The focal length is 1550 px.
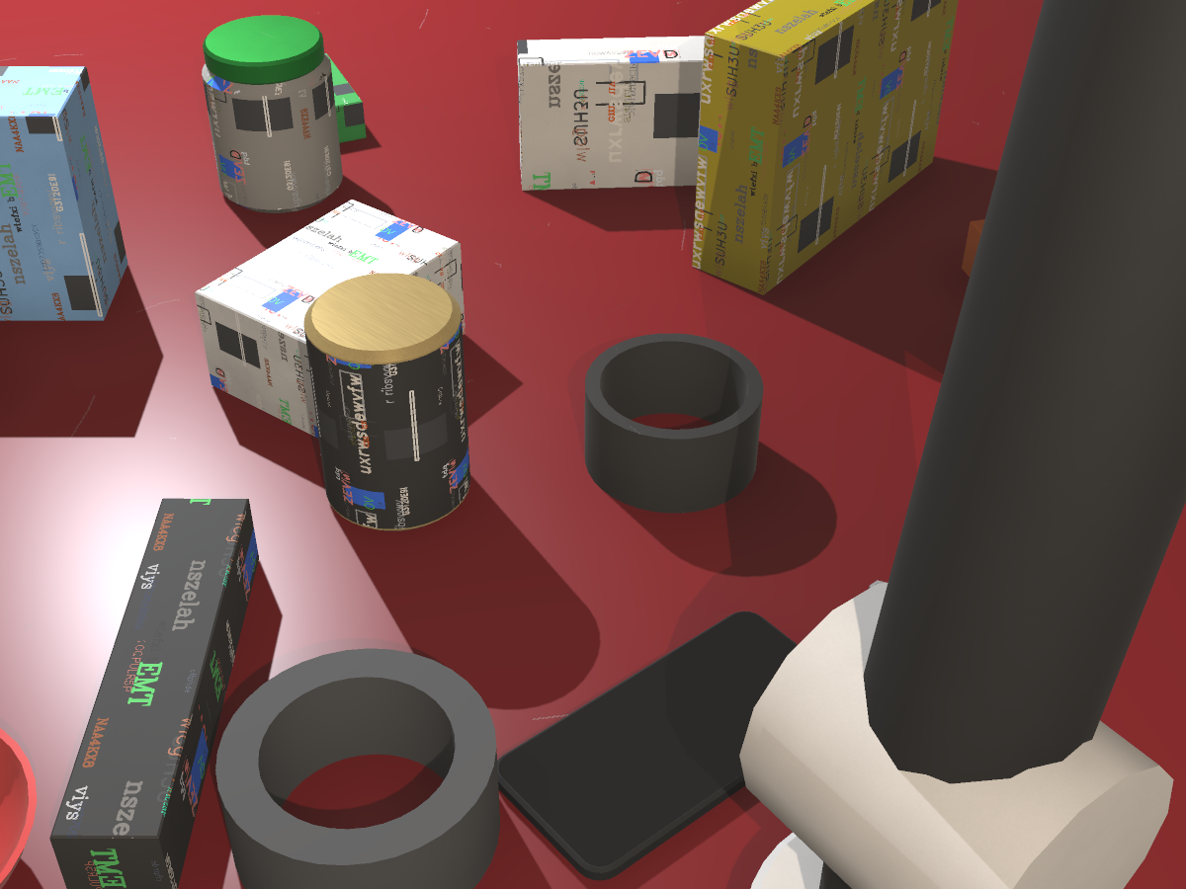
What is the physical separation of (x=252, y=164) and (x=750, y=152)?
32.2 centimetres

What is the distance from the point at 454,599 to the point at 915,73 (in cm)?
48.7

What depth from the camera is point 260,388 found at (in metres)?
0.841

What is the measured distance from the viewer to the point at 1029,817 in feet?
1.459

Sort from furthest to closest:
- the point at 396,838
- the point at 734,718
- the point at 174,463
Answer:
1. the point at 174,463
2. the point at 734,718
3. the point at 396,838

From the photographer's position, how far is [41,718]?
67.8 cm

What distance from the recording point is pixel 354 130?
3.586 feet

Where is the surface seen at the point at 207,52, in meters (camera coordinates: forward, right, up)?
(0.965, -0.240, 0.243)

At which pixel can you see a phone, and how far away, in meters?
[646, 749], 0.657 meters

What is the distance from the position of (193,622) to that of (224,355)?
217mm

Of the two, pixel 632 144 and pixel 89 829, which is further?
pixel 632 144

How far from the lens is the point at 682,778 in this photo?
0.644 meters

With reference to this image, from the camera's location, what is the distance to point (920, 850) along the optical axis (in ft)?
1.505

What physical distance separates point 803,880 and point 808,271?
480 millimetres

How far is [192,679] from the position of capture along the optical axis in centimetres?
64.4

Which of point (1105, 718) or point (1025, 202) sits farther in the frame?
point (1105, 718)

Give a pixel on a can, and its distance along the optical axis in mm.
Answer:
(389,399), 720 mm

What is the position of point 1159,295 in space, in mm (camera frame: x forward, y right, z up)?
(363, 132, 35)

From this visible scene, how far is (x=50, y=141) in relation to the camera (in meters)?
0.845
